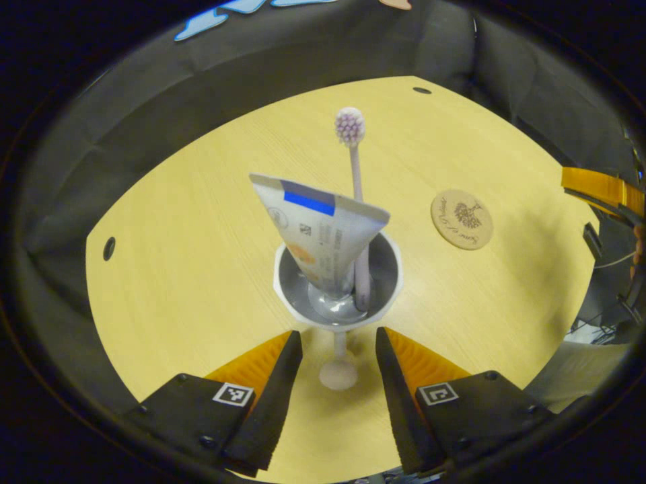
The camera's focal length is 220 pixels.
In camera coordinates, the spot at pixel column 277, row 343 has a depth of 13.0 centimeters.
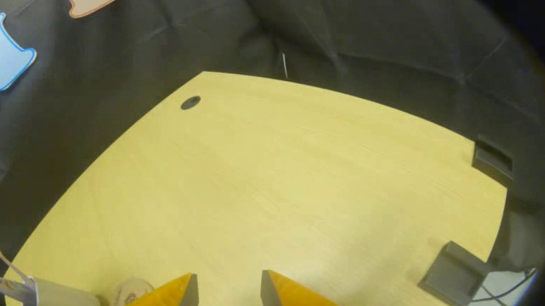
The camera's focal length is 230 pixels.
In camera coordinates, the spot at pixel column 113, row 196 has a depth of 36.1 centimeters.
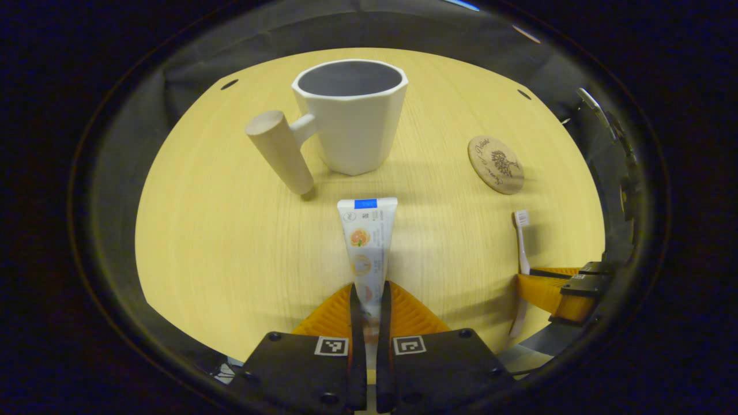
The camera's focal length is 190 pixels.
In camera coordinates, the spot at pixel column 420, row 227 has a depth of 17.7 centimeters.
